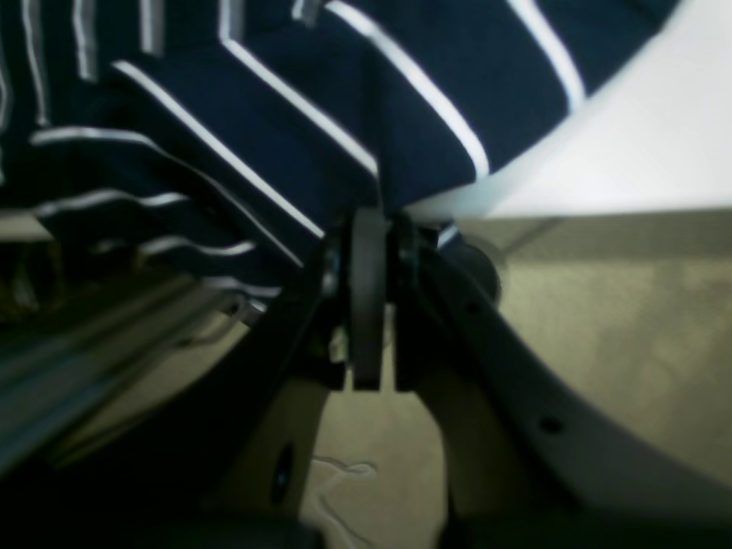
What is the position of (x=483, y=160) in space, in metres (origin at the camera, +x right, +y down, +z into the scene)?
(0.043, -0.042, 0.153)

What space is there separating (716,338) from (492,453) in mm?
1153

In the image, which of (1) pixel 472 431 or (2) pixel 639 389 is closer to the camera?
(1) pixel 472 431

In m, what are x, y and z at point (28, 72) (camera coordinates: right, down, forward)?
(-0.139, -0.083, 0.175)

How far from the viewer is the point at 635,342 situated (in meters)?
0.95

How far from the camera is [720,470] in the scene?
3.302 ft

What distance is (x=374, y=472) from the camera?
1.22m

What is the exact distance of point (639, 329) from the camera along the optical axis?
3.067ft

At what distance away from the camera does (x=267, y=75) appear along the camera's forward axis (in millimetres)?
156

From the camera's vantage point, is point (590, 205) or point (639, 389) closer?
point (590, 205)

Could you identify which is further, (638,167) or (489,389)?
(638,167)

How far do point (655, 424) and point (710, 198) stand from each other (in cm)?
109.8

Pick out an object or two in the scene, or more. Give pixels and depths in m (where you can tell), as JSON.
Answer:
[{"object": "t-shirt", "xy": [258, 113]}, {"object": "table", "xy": [730, 113], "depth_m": 0.149}]

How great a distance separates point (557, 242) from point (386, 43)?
0.87m

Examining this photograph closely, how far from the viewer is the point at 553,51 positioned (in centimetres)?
14.6

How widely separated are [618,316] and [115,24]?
3.417 feet

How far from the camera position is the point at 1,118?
0.585 feet

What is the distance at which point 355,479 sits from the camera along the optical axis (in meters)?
1.24
